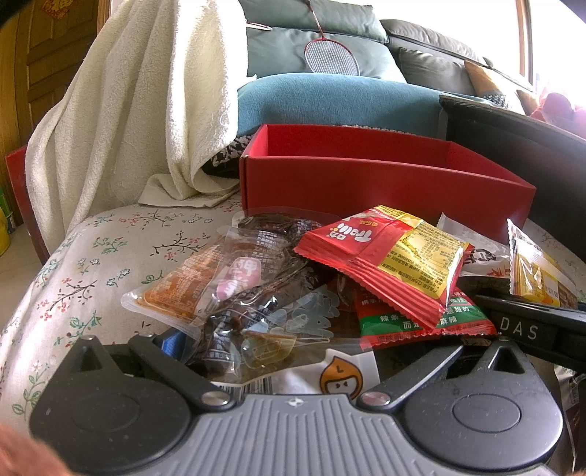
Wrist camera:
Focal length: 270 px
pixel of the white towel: (x=121, y=121)
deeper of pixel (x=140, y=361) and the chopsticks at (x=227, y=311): Not in frame.
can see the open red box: Yes.
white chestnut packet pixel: (x=330, y=377)
